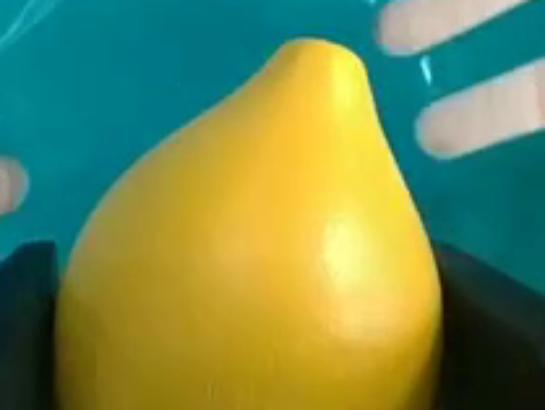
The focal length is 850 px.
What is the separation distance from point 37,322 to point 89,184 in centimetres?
11.2

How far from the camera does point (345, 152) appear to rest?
3.53 inches

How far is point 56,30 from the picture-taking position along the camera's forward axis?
0.20 metres

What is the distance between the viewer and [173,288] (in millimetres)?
84

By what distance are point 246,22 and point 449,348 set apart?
0.406ft

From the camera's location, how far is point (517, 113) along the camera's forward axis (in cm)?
19.3

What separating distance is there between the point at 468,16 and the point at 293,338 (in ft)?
0.43

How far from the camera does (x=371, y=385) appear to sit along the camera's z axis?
0.284 ft

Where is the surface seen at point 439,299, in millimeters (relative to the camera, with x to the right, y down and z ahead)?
(18, 10, 95)

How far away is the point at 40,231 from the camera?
0.633ft

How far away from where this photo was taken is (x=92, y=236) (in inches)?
3.64

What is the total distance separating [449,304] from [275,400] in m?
0.02

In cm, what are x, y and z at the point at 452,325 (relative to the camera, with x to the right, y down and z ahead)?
(1.9, 1.3, 9.4)

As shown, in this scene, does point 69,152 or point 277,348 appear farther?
point 69,152

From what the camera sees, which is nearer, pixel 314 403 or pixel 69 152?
pixel 314 403

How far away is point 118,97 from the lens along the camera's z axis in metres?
0.20
